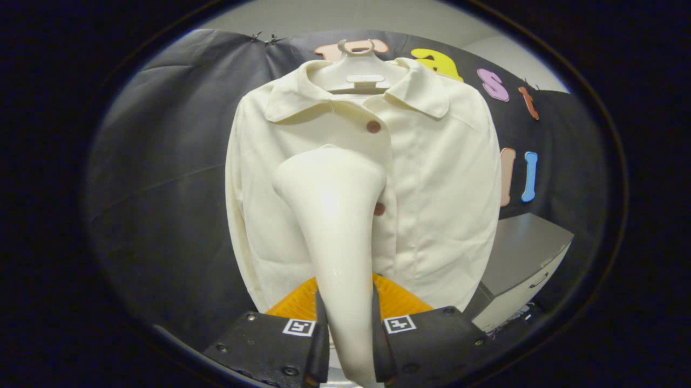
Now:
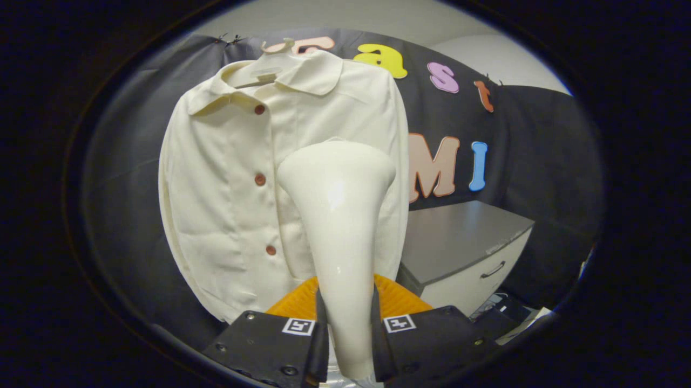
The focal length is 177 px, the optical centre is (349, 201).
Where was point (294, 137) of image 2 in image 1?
[415, 164]
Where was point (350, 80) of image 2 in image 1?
[457, 101]
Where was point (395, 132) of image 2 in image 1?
[497, 160]
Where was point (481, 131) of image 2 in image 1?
[532, 141]
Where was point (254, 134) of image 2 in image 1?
[372, 157]
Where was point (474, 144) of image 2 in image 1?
[527, 154]
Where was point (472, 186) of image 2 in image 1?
[524, 197]
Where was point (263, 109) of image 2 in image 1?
[379, 126]
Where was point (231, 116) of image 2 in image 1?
[334, 130]
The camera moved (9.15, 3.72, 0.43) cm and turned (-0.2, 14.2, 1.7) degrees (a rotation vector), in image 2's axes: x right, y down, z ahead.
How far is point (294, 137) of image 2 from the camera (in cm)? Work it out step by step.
In image 1: (415, 164)
Lens distortion: too large to triangulate
Depth by eye ≈ 18.8 cm
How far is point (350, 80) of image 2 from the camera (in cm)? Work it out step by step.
In image 1: (457, 101)
Lens distortion: too large to triangulate
Depth by eye ≈ 18.9 cm
